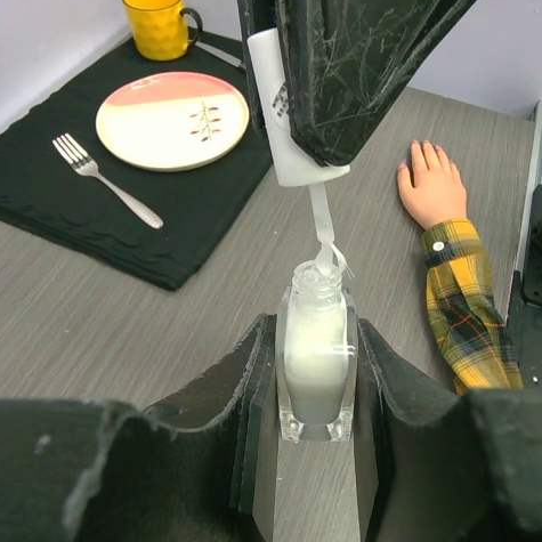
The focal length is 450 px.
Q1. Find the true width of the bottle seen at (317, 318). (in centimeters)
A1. Approx. 2.0 cm.

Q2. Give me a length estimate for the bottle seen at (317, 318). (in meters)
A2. Approx. 0.048 m.

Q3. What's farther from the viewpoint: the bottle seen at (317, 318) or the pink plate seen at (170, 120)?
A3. The pink plate.

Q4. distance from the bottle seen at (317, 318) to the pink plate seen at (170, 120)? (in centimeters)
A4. Approx. 60.4 cm.

